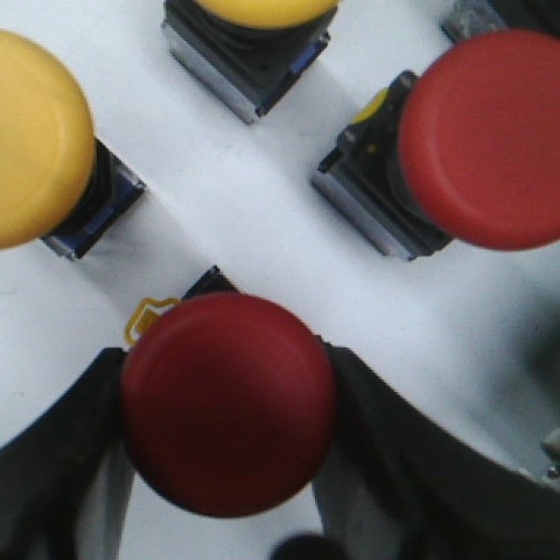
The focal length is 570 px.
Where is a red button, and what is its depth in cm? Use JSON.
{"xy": [229, 379], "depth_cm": 10.0}
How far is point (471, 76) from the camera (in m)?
0.098
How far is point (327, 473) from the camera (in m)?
0.112
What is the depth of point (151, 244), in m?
0.172
